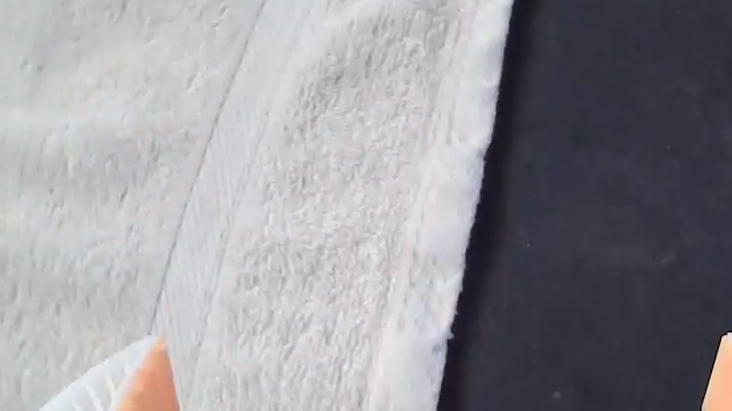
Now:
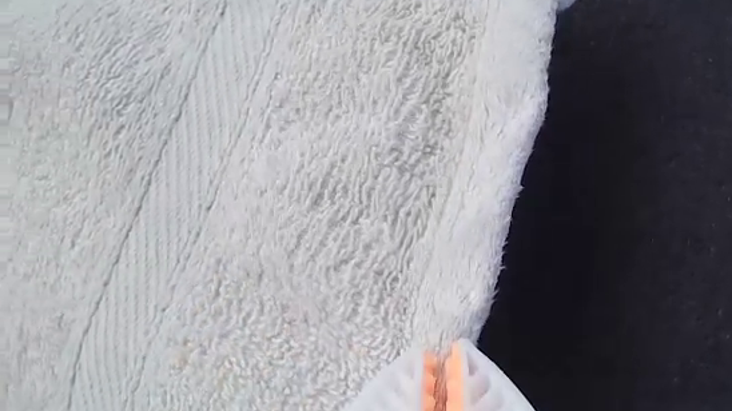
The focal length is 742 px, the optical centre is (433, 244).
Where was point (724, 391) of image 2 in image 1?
[604, 142]
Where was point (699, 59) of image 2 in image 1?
out of view
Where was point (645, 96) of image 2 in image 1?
out of view
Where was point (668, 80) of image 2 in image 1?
out of view
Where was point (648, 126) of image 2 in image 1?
out of view
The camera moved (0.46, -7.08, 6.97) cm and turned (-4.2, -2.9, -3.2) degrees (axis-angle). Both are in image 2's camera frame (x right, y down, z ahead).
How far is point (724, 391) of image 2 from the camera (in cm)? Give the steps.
Same point in image 1: (604, 142)
Lens distortion: too large to triangulate
Depth by eye ≈ 13.3 cm
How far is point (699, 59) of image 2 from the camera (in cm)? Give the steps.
Same point in image 1: out of view, so can't triangulate
Depth by eye ≈ 14.9 cm
